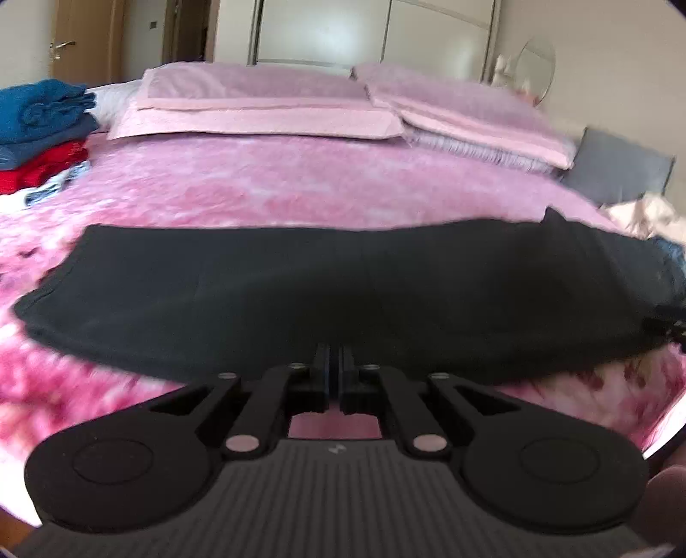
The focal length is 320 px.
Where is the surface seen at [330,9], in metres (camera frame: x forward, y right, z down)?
(1.543, -0.038, -1.728)

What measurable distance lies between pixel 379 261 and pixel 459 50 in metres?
2.383

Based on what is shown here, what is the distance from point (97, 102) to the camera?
22.76 inches

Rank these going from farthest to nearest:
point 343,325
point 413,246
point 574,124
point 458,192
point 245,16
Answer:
1. point 245,16
2. point 574,124
3. point 458,192
4. point 413,246
5. point 343,325

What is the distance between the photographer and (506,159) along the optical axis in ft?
2.798

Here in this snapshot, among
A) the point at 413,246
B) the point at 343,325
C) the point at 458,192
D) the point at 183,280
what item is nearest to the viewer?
the point at 343,325

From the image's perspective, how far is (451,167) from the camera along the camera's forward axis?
701mm

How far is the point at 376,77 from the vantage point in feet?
2.558

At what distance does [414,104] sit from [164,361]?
0.806 meters

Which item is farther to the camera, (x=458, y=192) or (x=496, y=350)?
(x=458, y=192)

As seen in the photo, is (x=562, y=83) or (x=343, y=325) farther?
(x=562, y=83)

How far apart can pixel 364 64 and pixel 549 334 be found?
1.015 metres

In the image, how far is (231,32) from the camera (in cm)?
153.9

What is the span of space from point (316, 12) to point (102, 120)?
1.679 meters

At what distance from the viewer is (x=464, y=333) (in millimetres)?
188

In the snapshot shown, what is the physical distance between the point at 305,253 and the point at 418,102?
0.704 meters

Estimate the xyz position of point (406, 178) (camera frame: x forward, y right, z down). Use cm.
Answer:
(56.3, 13.0, -18.1)

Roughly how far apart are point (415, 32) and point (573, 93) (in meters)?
1.130

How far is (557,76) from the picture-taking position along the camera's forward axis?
4.025 ft

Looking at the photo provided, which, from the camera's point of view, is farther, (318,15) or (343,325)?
(318,15)

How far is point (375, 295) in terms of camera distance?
0.658 ft

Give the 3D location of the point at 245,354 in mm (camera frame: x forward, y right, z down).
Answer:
(158, -47, 40)

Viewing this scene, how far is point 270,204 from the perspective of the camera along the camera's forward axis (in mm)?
362
